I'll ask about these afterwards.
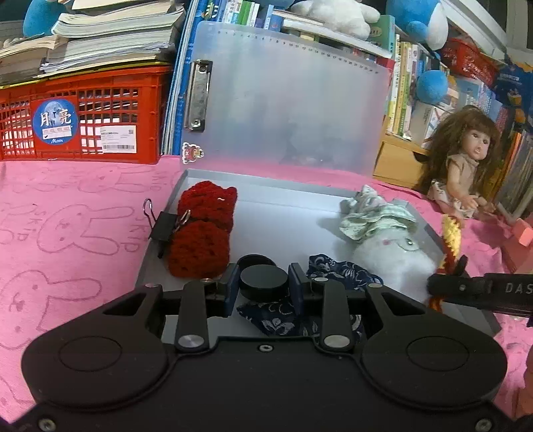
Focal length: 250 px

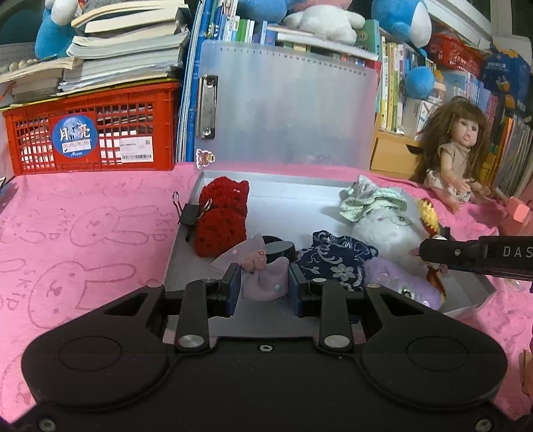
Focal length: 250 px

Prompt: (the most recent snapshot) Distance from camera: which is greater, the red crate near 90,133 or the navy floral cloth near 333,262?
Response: The red crate is the farther one.

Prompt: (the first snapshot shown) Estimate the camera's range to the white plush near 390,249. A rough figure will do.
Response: The depth is 20 cm.

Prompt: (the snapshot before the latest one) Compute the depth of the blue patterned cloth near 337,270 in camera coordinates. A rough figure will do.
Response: Somewhere near 18 cm.

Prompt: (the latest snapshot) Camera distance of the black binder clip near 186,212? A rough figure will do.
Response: It's about 22 cm away.

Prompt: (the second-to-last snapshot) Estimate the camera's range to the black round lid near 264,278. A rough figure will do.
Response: It's 15 cm away.

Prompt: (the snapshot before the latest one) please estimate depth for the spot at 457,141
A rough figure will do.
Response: Somewhere near 38 cm.

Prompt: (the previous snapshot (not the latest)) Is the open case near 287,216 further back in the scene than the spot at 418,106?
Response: no

